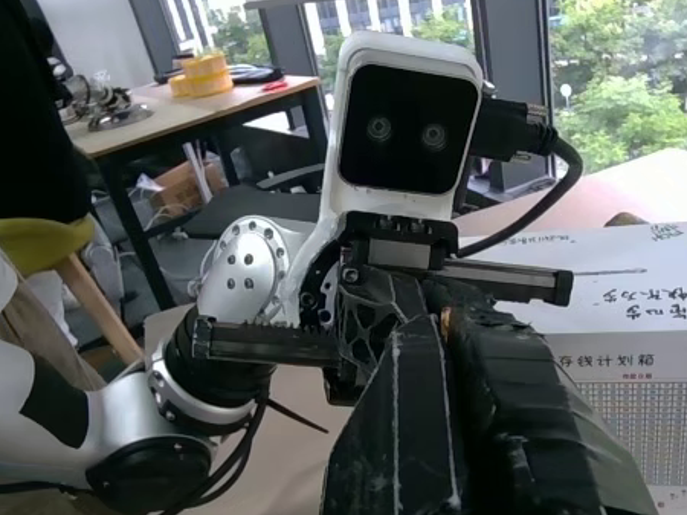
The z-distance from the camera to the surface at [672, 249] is 0.327 meters.
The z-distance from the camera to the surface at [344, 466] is 0.063 meters.
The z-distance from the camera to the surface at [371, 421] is 0.066 meters.
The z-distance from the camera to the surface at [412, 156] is 0.192 meters.
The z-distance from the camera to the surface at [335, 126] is 0.198 meters.
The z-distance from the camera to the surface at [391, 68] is 0.182 meters.
